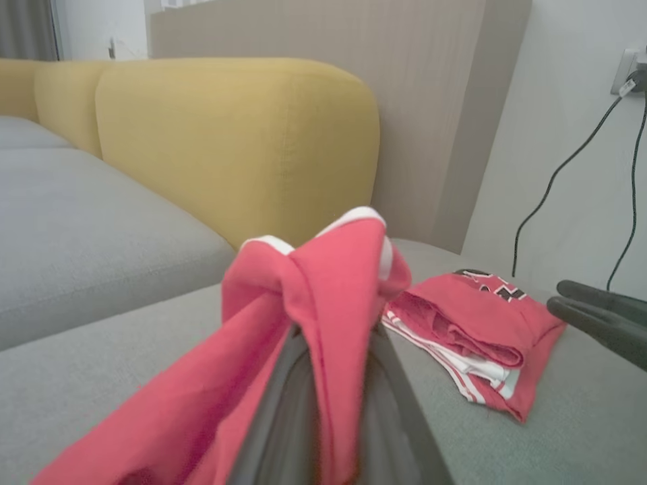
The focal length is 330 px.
Does point (344, 235) lie beyond 4 centimetres of the camera?
Answer: yes
How far from the yellow backrest @ (234, 141) is the cloth @ (315, 283)? Reply in plain English.
Answer: My estimate is 63.6 centimetres.
Tell me which of the cloth @ (315, 283) and point (9, 363) is more distant from the lens. Reply in plain English.
Answer: Point (9, 363), by depth.
